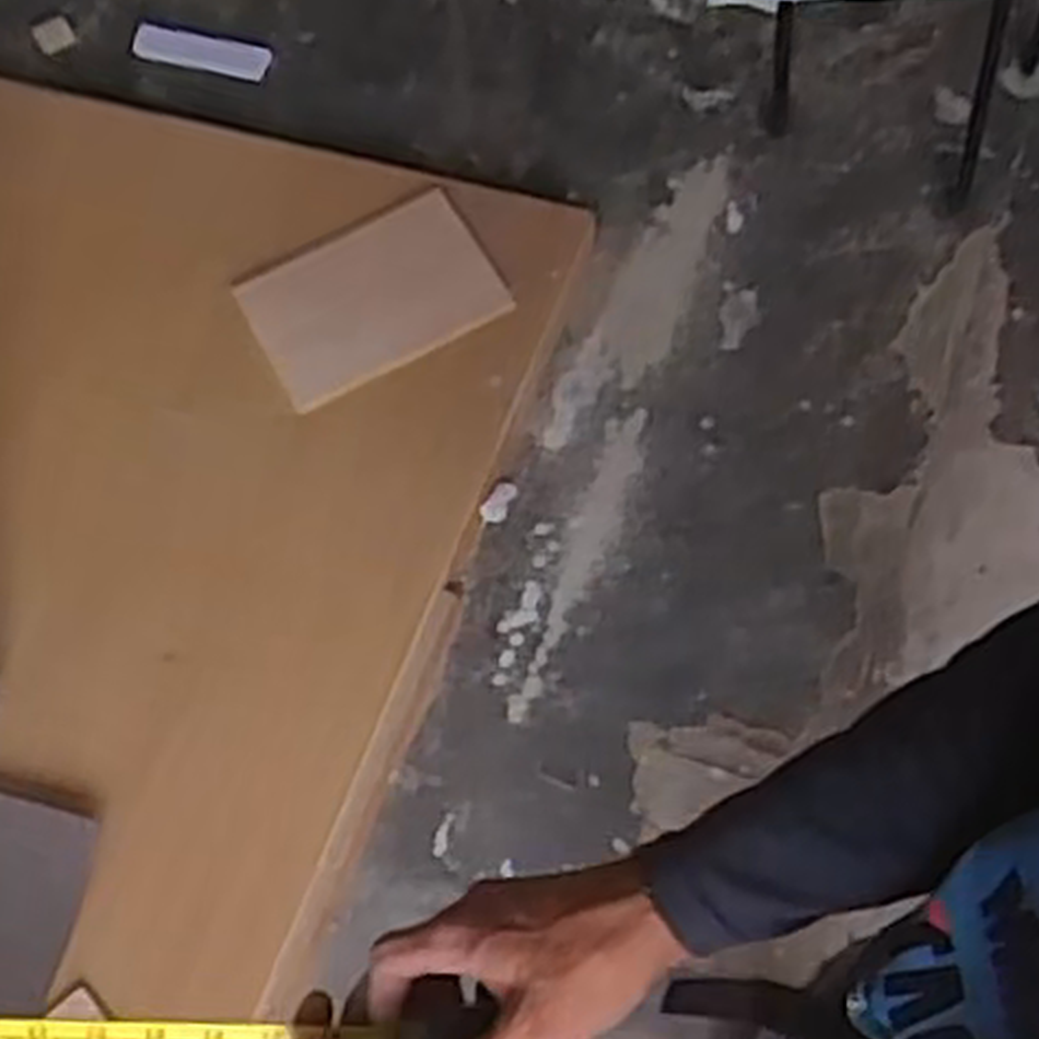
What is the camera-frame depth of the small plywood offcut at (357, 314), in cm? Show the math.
Opposite edges: (264, 357), (483, 249)
Actual size across the line of sight ~ 30.4 cm
Apparent size = sqrt((483 - 264)**2 + (357 - 249)**2) = 244 px
Focal length ~ 1430 px
Depth = focal length * actual size / apparent size = 1430 * 30.4 / 244 = 178.2 cm
